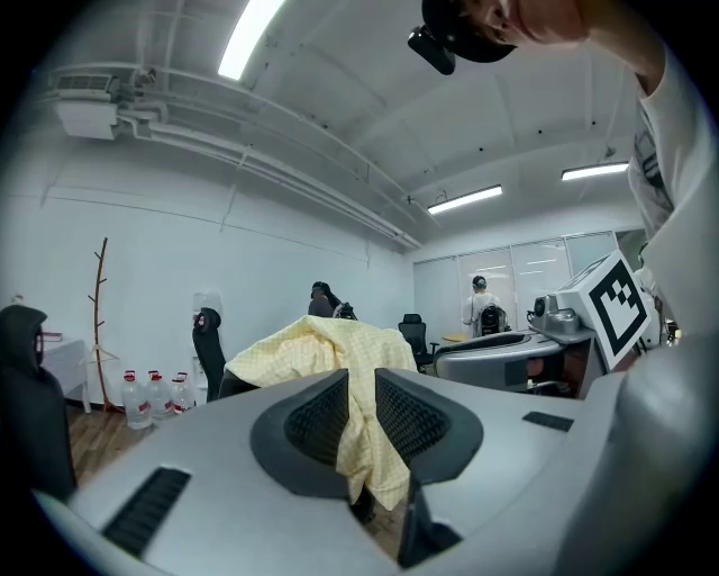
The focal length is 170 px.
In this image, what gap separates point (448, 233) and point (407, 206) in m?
1.099

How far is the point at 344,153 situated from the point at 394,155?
841mm

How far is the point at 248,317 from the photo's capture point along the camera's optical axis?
66.19 inches

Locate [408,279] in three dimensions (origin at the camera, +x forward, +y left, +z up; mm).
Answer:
(3973, -1158, 163)

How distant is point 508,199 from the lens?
246.9cm

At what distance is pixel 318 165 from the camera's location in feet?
7.704

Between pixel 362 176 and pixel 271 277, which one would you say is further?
pixel 362 176

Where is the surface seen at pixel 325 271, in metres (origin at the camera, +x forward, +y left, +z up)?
(2.495, 0.519, 0.220)

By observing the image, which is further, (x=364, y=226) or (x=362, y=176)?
(x=364, y=226)

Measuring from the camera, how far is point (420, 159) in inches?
95.13

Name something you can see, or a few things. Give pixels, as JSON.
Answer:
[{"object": "garment", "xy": [327, 349]}]

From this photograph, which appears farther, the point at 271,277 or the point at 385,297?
the point at 385,297

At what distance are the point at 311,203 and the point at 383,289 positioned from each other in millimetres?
2091

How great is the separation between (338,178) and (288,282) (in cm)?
198.2

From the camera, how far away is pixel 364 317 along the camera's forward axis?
9.721ft

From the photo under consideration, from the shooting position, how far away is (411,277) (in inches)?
155.53

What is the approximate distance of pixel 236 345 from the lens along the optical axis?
1.542 metres

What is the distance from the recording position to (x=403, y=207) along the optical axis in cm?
348.5
